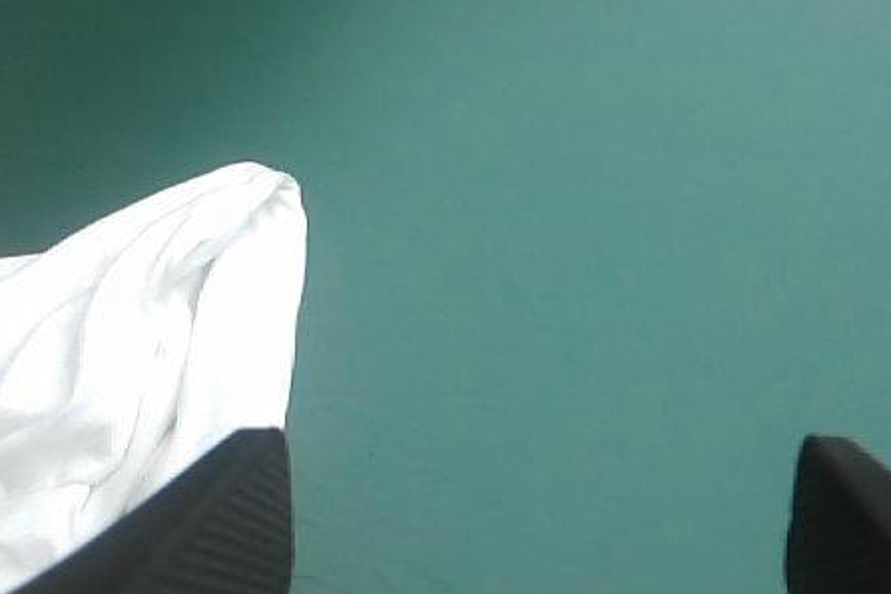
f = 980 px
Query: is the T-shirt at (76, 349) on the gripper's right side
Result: No
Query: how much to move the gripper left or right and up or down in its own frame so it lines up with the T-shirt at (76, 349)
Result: 189 mm to the left, then 112 mm down
